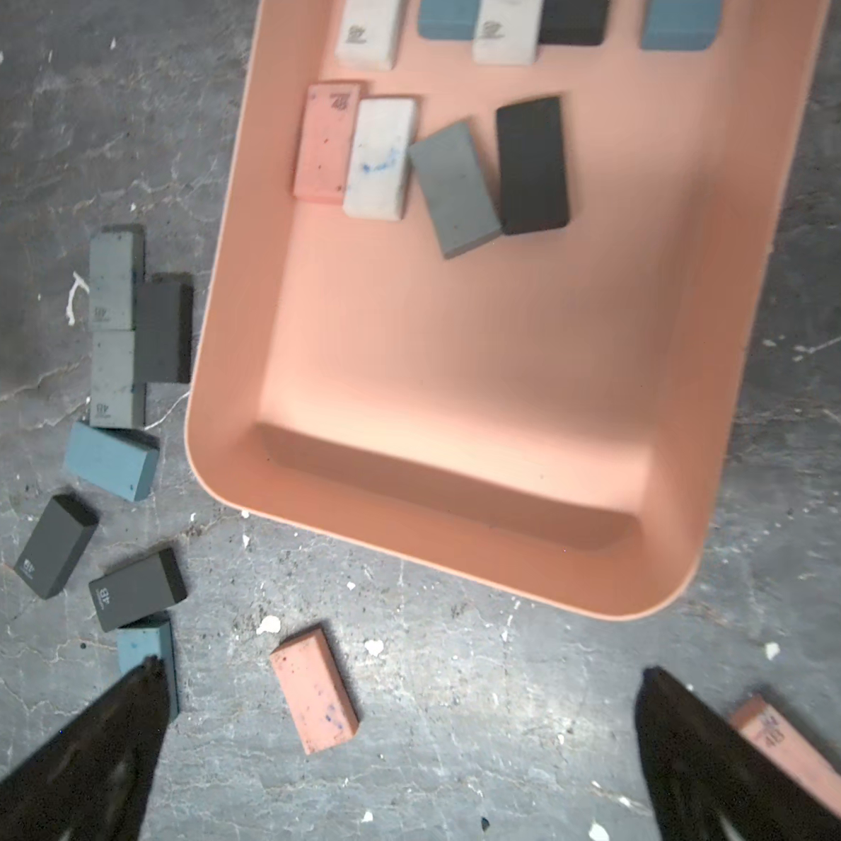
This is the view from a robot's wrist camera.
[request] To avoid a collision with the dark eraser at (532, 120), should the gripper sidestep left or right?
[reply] Left.
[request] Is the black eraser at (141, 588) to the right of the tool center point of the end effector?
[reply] No.
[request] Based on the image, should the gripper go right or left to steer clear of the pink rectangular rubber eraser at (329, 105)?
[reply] Right.
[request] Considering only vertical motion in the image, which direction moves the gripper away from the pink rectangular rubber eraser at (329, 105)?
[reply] Down.
